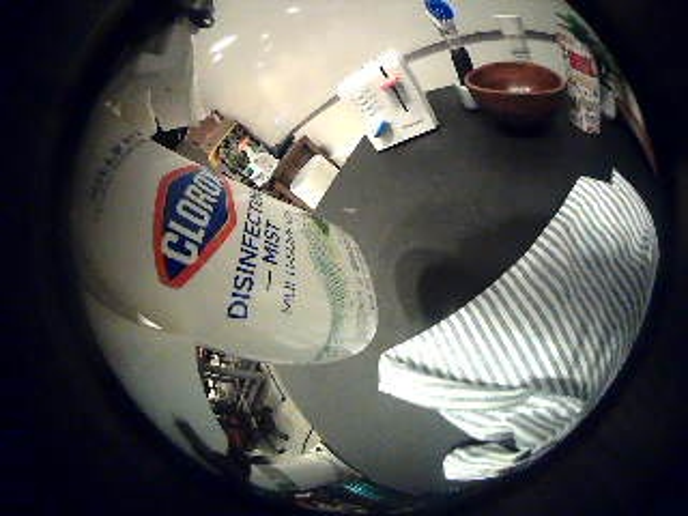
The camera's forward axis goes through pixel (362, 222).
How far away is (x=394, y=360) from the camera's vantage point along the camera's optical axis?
5.41 inches

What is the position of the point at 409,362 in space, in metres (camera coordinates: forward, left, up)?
(0.129, -0.046, -0.152)

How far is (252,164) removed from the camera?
3.000 feet

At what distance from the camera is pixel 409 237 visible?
0.226 m

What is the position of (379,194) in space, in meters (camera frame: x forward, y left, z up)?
(0.313, -0.027, 0.045)

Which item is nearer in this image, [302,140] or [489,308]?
[489,308]

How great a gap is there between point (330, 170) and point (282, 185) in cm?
33.1

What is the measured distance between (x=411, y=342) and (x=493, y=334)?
0.086 metres

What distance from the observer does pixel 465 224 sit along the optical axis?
185 mm

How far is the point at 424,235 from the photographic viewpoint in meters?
0.214

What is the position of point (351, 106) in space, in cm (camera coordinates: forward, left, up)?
(30.4, 3.0, 23.8)

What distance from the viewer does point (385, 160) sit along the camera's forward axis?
14.33 inches

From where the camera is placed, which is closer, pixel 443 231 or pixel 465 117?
pixel 443 231

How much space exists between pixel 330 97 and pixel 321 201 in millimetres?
632

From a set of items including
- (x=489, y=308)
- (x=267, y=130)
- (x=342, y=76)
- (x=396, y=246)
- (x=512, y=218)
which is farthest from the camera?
(x=267, y=130)

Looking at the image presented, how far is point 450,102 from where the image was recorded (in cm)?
34.0

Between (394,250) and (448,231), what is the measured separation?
79mm

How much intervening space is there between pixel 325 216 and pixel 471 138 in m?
0.356

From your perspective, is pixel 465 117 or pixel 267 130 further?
pixel 267 130

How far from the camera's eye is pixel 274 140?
4.440ft

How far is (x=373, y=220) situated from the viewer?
0.287 metres

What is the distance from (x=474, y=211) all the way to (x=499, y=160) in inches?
4.06

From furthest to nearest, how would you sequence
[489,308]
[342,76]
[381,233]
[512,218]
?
[342,76]
[381,233]
[512,218]
[489,308]
